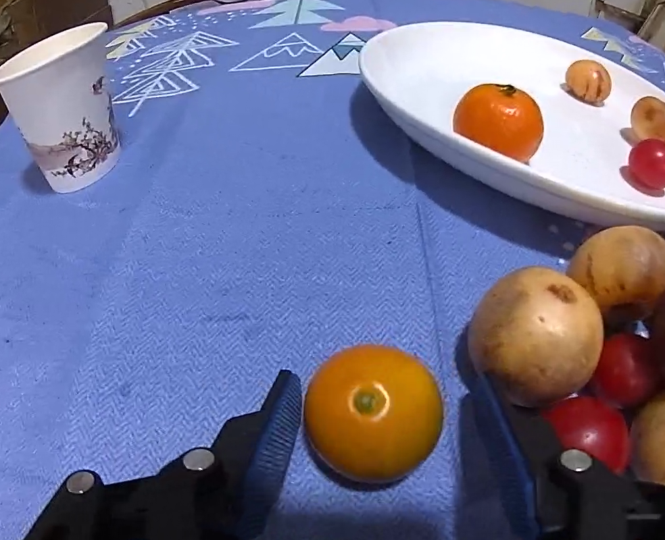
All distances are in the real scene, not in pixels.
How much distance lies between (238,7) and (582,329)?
514mm

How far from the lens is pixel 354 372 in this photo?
103 mm

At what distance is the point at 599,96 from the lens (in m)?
0.25

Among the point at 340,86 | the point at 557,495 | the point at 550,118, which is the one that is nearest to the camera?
the point at 557,495

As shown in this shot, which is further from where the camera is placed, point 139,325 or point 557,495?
point 139,325

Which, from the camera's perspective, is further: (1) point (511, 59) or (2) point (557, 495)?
(1) point (511, 59)

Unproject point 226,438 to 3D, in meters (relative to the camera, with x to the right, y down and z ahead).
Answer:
(-0.025, 0.038, 0.087)

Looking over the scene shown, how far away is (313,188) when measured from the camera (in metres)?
0.20

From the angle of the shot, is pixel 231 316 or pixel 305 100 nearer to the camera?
pixel 231 316

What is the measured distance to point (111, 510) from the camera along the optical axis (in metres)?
0.07

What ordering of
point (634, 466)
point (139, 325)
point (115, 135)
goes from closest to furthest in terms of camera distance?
point (634, 466) < point (139, 325) < point (115, 135)

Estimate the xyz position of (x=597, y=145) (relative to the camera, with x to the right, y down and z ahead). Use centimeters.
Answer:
(16.8, -8.2, 22.0)

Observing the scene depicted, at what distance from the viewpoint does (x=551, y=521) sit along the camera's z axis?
0.06 metres

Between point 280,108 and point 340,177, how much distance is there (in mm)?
88

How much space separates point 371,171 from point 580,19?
0.56 meters

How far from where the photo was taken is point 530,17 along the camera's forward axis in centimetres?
44.2

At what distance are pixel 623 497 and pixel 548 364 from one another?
0.174ft

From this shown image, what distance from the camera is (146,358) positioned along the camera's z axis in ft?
0.45

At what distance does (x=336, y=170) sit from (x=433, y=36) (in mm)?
169

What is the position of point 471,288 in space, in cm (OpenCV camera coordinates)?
(5.4, 0.7, 15.6)

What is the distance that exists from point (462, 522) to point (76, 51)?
0.25m

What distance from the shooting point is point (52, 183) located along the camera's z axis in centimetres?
20.6

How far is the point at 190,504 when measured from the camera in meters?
0.06
